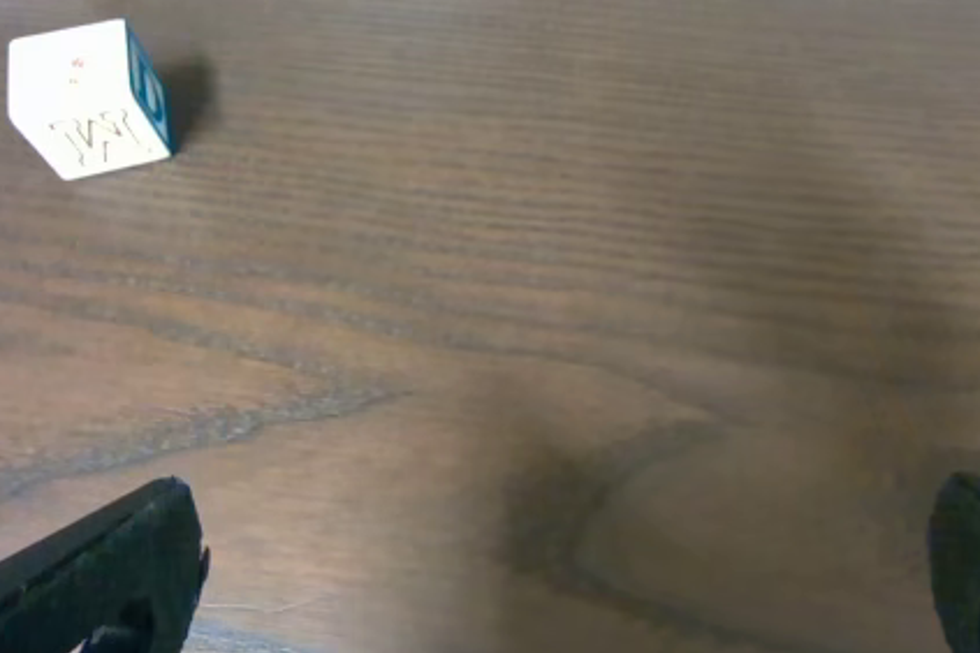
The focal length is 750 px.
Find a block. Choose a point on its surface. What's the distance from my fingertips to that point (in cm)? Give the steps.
Where the fingertips would meet: pixel (552, 536), depth ≈ 9.5 cm
Block: pixel (89, 103), depth ≈ 19.6 cm
Ahead = object depth - fingertip depth = 19.6 - 9.5 = 10.1 cm
Right of the fingertips ≈ -12.2 cm
Down from the fingertips ≈ -7.6 cm
Straight-line distance = √(ahead² + right² + down²) = √(10.1² + (-12.2)² + (-7.6)²) = 17.6 cm
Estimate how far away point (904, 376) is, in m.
0.198
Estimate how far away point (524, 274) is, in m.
0.207
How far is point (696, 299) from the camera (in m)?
0.206
